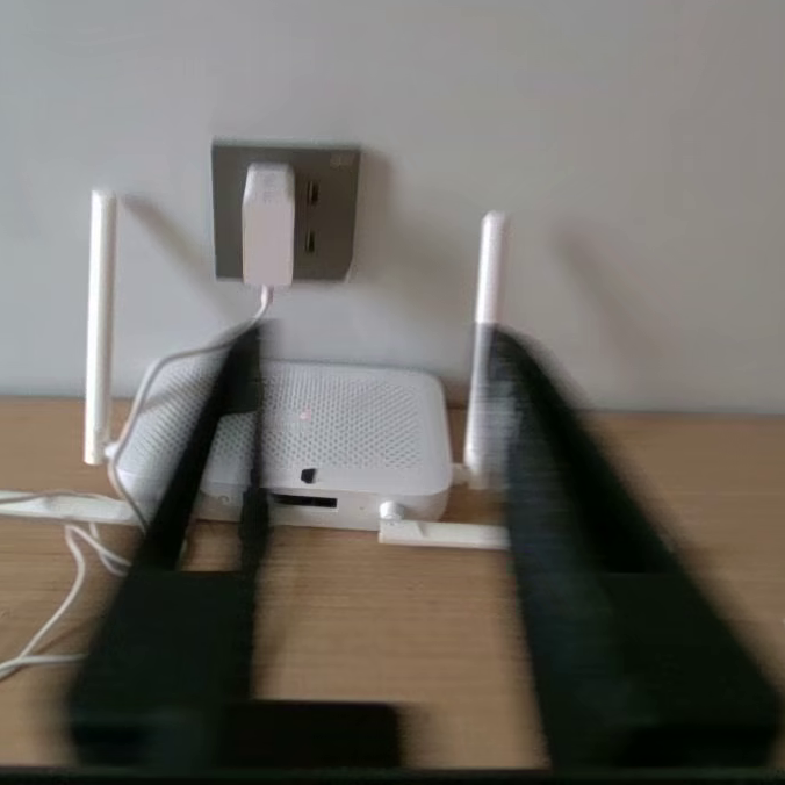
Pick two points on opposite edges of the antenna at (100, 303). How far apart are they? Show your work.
Real size ≈ 17.0 cm
Edge pixels: (96, 465), (103, 191)
Size in the image = √((103 − 96)² + (465 − 191)²) = 274 px
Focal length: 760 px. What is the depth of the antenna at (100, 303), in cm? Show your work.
Depth = focal length × real size / size in the image = 760 × 17.0 / 274 = 47.2 cm
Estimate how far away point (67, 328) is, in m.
0.511
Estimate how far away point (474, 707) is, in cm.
36.4
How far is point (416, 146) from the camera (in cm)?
43.2
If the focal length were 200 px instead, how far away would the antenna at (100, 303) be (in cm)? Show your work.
Depth = focal length × real size / size in the image = 200 × 17.0 / 274 = 12.4 cm
